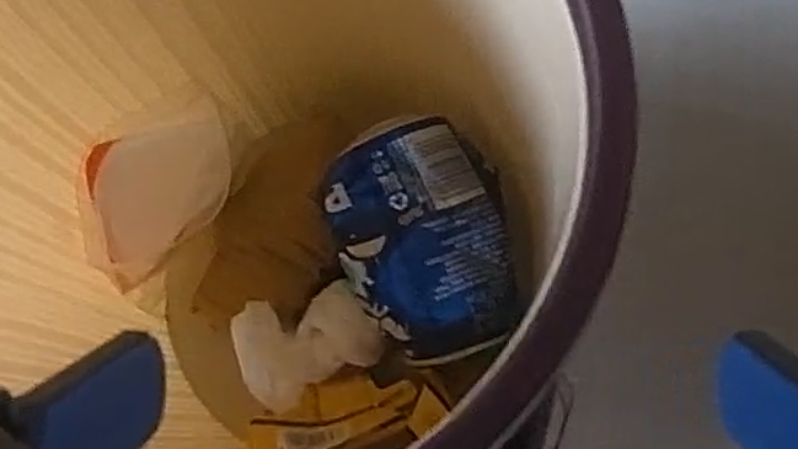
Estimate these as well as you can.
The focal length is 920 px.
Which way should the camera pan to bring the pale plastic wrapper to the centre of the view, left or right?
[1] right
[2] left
2
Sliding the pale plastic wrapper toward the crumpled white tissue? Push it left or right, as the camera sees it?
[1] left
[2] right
2
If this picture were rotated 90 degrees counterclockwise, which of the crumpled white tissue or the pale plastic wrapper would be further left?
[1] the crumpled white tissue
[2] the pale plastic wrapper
2
